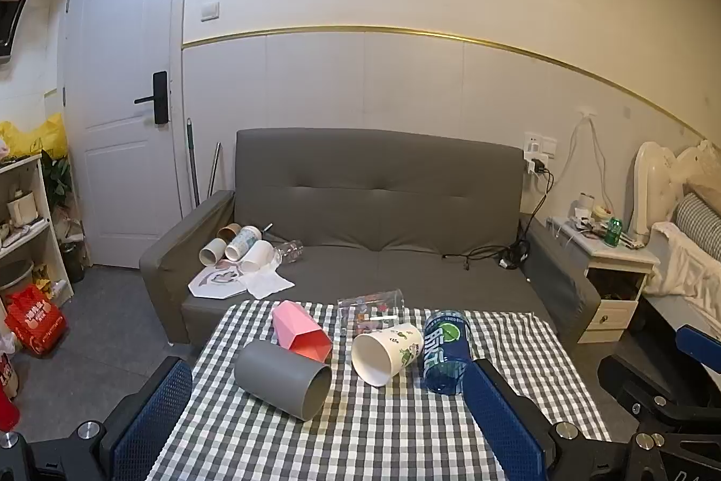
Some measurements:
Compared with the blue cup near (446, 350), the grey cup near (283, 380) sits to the left in the photo.
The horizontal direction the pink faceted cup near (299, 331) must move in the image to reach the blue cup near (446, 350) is right.
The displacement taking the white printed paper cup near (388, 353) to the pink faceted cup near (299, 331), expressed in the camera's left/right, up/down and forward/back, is 10.9 cm left, 2.0 cm up and 3.8 cm forward.
